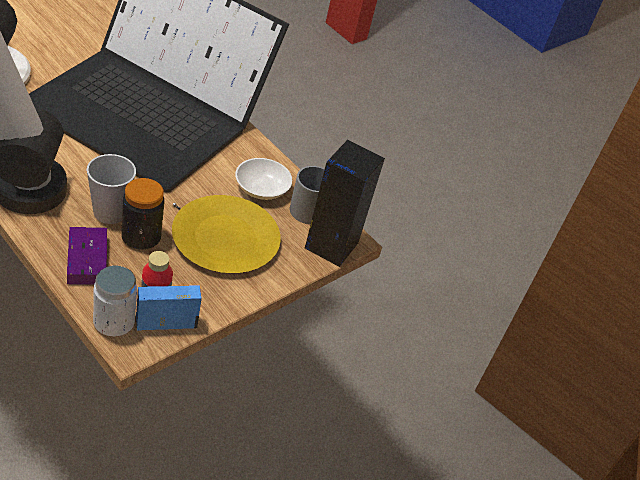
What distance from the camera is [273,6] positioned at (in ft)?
11.15

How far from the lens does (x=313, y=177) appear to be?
1.63 m

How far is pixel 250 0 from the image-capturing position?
3.40m

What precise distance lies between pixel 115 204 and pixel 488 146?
5.925 ft

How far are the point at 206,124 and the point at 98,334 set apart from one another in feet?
1.74

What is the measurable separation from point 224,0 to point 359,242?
532mm

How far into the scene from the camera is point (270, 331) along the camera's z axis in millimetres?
2323

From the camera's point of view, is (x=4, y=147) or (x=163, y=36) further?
(x=163, y=36)

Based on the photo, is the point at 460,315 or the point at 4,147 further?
the point at 460,315

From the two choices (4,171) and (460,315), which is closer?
(4,171)

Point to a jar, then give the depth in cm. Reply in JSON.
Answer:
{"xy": [114, 301], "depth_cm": 131.4}

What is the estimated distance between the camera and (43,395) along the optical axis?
207.2 centimetres

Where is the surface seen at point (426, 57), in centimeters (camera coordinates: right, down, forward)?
(39.0, -66.8, 335.1)

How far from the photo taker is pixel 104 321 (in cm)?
134.4

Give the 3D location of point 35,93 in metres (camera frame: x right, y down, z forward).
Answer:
(-0.531, -0.274, 1.711)

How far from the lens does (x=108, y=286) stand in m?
1.31

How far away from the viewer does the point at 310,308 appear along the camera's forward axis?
2402mm

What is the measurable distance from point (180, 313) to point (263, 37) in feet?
1.97
